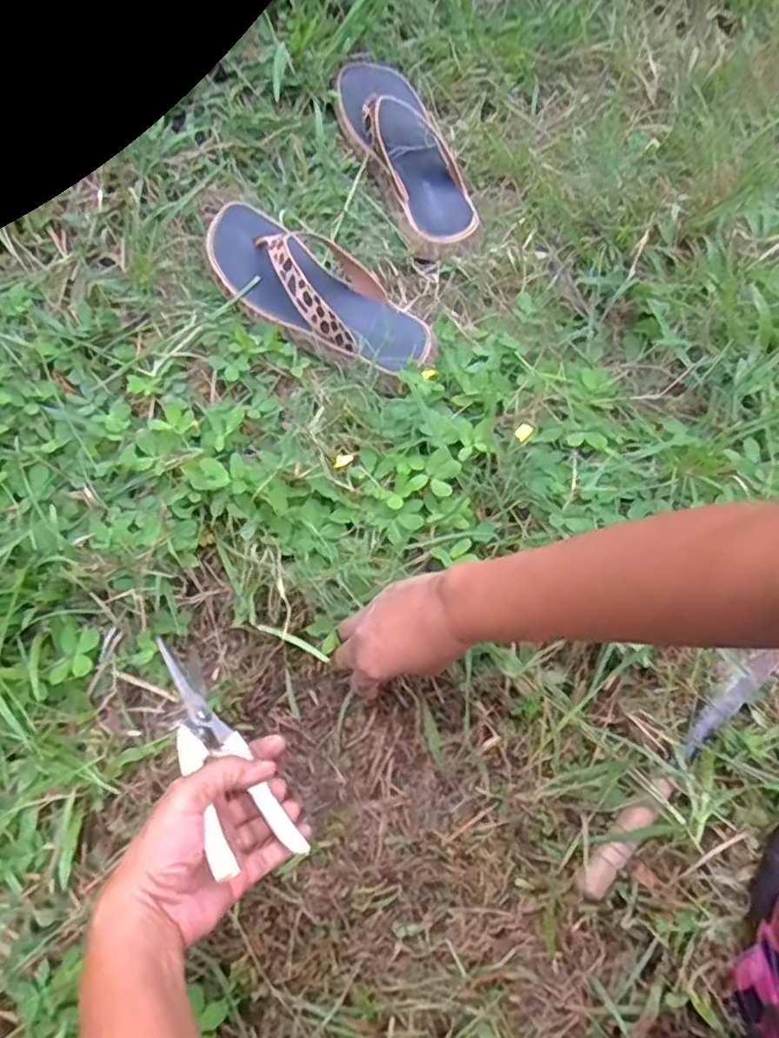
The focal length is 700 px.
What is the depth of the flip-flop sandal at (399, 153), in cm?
75.9
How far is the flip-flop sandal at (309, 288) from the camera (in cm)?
68.2
